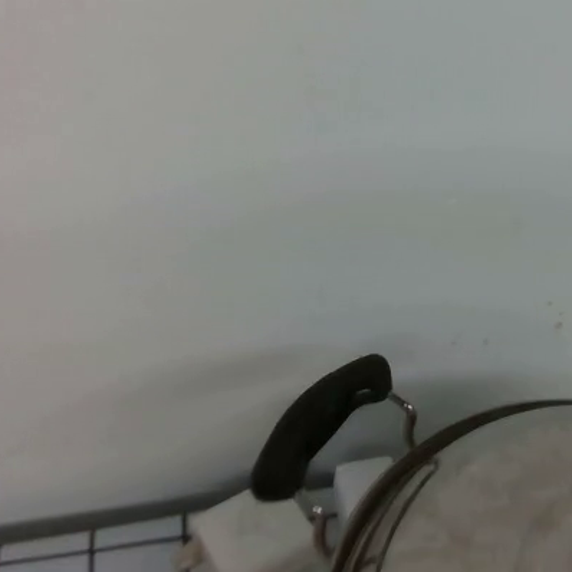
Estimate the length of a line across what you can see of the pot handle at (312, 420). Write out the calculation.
Physical span ≈ 2.3 cm
Opposite edges: (293, 402), (330, 437)
Apparent span = √((330 − 293)² + (437 − 402)²) = 51 px
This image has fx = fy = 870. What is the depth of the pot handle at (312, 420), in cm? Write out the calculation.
Distance = focal length × physical span / apparent span = 870 × 2.3 / 51 = 39.2 cm
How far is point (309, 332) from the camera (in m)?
0.448
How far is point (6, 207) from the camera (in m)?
0.354
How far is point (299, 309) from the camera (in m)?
0.435
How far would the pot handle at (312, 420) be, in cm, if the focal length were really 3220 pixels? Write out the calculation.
Distance = focal length × physical span / apparent span = 3220 × 2.3 / 51 = 145.2 cm
